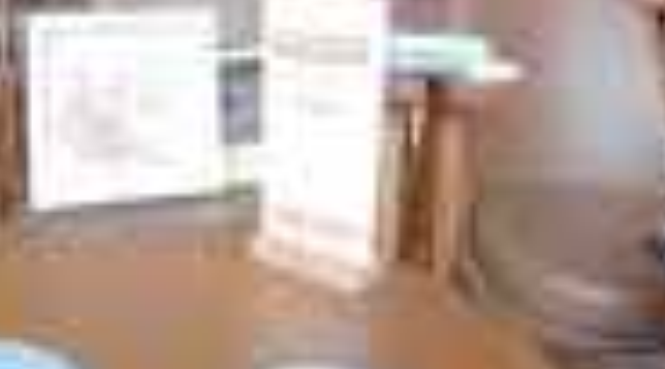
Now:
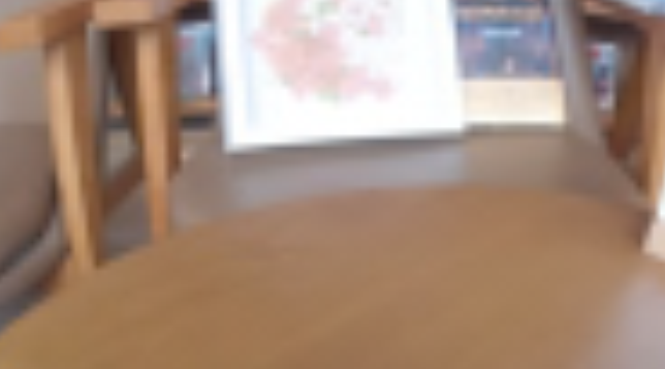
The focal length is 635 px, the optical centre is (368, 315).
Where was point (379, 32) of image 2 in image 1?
[158, 110]
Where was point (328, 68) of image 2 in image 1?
[114, 142]
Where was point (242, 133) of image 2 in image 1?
[44, 196]
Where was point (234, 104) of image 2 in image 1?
[39, 174]
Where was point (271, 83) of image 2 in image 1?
[68, 156]
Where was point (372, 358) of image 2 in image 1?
[15, 322]
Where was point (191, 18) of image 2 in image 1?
hidden
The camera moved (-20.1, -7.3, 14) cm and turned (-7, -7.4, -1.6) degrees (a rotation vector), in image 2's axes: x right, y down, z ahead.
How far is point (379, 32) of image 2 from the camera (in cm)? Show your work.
Match in image 1: (158, 110)
Lens distortion: too large to triangulate
Depth by eye ≈ 70.9 cm
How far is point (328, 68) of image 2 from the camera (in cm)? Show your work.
Match in image 1: (114, 142)
Lens distortion: too large to triangulate
Depth by eye ≈ 70.2 cm
